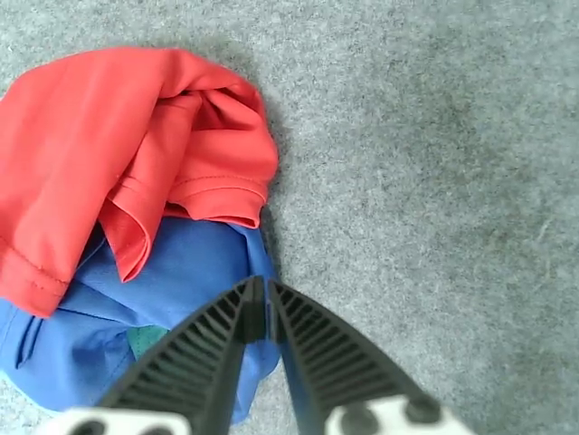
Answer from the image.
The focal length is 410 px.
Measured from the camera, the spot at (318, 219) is 28.4 cm away.
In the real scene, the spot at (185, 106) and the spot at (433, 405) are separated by 21.4 cm, point to point.
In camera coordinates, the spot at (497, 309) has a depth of 26.3 cm.
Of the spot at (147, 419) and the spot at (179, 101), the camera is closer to the spot at (147, 419).
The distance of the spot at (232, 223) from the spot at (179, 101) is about 7.8 cm.
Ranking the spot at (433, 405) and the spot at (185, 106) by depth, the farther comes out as the spot at (185, 106).
